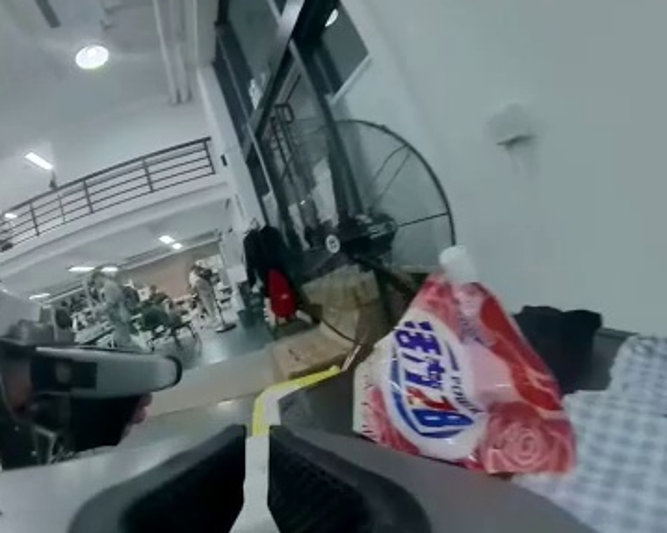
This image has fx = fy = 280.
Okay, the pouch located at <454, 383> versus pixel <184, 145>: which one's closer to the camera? pouch located at <454, 383>
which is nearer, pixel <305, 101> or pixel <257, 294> pixel <305, 101>
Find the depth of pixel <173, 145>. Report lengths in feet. 14.6
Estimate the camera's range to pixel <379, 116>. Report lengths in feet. 5.2
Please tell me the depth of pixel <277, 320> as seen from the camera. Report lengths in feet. 11.2
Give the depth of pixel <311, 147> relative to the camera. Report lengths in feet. 7.9
